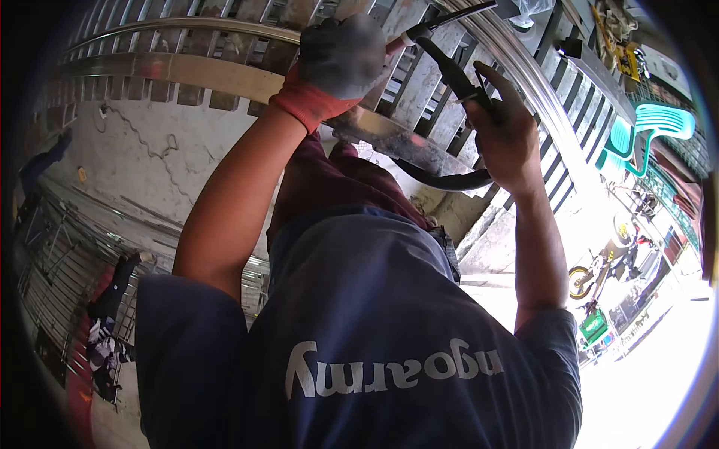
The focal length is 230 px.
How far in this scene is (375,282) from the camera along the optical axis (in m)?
0.27

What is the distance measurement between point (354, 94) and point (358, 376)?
1.038ft

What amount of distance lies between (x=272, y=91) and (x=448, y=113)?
11.48 inches

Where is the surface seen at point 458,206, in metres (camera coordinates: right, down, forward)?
(0.599, -0.149, 1.398)

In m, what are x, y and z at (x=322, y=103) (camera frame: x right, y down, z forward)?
(-0.051, -0.152, 0.247)

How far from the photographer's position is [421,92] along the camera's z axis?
322 millimetres

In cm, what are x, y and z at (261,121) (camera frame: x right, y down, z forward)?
(-12.3, -13.0, 23.4)

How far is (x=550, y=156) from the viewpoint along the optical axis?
41.3cm

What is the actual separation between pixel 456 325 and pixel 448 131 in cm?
32.1

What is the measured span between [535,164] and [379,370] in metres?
0.27

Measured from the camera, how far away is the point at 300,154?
2.627 feet

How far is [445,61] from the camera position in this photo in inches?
8.49

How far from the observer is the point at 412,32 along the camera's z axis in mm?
201

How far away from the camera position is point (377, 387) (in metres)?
0.17

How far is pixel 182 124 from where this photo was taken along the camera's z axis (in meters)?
0.91

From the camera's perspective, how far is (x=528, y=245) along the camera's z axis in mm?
258

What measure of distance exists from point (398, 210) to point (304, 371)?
18.34 inches

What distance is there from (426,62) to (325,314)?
14.94 inches
